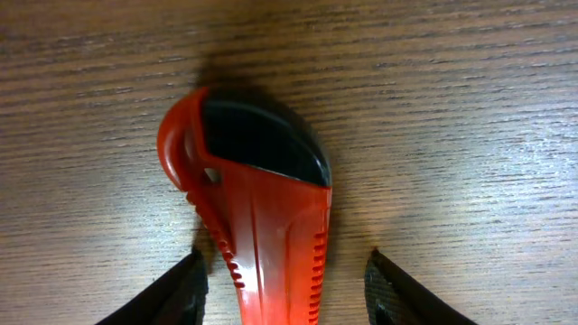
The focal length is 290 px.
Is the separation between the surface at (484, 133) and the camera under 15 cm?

yes

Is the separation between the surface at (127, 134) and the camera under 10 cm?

yes

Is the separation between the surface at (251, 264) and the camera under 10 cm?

yes

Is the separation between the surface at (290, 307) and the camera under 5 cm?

no

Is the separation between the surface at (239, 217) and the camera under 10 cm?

yes

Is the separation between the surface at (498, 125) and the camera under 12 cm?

yes

